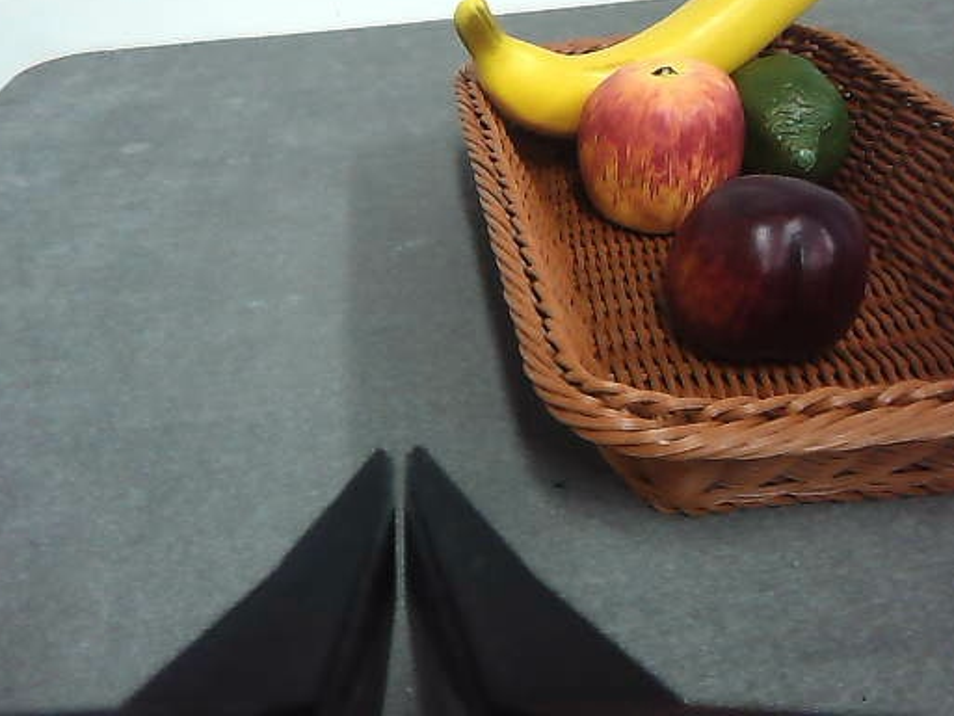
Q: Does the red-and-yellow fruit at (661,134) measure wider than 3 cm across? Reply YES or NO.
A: YES
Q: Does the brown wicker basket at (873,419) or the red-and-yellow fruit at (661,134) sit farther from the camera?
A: the red-and-yellow fruit
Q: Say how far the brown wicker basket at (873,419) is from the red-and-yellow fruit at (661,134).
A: 16.4 cm
